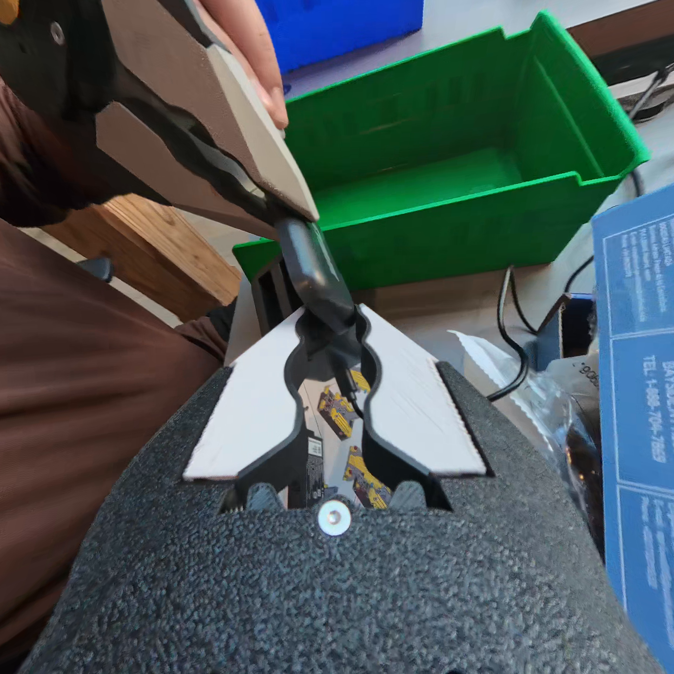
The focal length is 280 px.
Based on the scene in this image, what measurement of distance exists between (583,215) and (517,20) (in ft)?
0.93

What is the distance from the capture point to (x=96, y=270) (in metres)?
0.49

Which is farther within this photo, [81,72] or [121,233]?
[121,233]

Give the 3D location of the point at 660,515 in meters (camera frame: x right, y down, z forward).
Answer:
(0.092, 0.051, 0.080)

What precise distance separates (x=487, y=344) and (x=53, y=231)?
84.1 cm

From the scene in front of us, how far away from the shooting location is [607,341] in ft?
0.35

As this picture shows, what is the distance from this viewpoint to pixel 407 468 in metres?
0.07

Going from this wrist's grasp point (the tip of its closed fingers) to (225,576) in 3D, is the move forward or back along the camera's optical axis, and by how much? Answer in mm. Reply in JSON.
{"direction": "back", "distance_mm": 109}

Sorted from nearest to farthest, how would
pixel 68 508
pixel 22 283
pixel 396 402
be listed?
pixel 396 402 → pixel 68 508 → pixel 22 283

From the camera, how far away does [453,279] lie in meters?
0.28

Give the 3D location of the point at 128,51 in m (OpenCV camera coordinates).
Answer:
(-0.077, -0.105, 0.104)

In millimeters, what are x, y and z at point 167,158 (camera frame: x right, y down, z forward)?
(-72, -76, 120)

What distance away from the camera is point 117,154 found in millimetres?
128

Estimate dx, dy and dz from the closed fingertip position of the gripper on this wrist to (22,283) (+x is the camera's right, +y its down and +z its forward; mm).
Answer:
(-268, -32, 89)

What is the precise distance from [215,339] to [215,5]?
1.309ft

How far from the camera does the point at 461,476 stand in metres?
0.06

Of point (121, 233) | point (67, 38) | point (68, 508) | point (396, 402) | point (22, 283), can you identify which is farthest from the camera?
point (121, 233)

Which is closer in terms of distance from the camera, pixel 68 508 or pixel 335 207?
pixel 68 508

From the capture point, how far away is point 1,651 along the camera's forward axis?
0.22 m

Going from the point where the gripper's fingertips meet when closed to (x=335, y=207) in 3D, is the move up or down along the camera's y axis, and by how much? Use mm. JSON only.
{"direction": "up", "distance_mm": 155}

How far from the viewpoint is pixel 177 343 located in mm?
364

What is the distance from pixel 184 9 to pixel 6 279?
26.9 cm

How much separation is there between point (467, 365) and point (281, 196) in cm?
19.3

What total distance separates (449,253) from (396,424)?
21.1 cm

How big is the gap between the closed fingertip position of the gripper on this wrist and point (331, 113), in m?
0.29

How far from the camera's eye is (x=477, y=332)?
0.25 meters

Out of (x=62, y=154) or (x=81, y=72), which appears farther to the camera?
(x=62, y=154)
